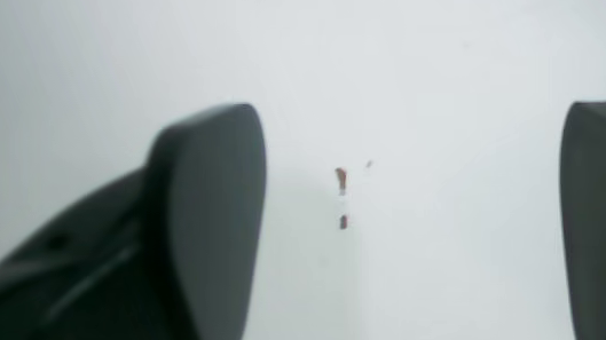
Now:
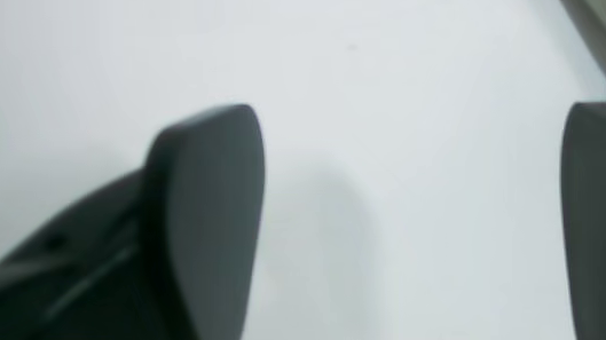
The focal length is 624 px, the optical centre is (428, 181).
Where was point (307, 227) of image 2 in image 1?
[431, 201]
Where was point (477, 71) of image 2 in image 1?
[578, 67]
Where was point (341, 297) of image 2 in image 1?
[464, 262]
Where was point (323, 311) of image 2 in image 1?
[448, 274]
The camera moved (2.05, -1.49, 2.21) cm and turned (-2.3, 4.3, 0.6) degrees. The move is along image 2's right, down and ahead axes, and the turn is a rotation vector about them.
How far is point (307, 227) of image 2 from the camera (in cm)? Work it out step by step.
In image 1: (431, 201)
Lens distortion: small
With the camera's turn undone = (431, 201) rotated by (2.3, -4.3, -0.6) degrees = (384, 176)
Disparity in x = 384 - 307 = 77 px
Pixels from centre = 384 - 428 = -44 px
Depth = (focal length * move right - pixels from centre * move ahead) / disparity = (624 * 2.05 - (-44) * 2.21) / 77 = (1279.2 - (-97.24)) / 77 = 1376.44 / 77 = 17.9 cm
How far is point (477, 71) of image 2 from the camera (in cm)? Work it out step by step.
In image 1: (578, 67)
Lens distortion: small
With the camera's turn undone = (578, 67) rotated by (2.3, -4.3, -0.6) degrees = (529, 41)
Disparity in x = 529 - 477 = 52 px
Pixels from centre = 529 - 428 = 101 px
Depth = (focal length * move right - pixels from centre * move ahead) / disparity = (624 * 2.05 - 101 * 2.21) / 52 = (1279.2 - 223.21) / 52 = 1055.99 / 52 = 20.3 cm
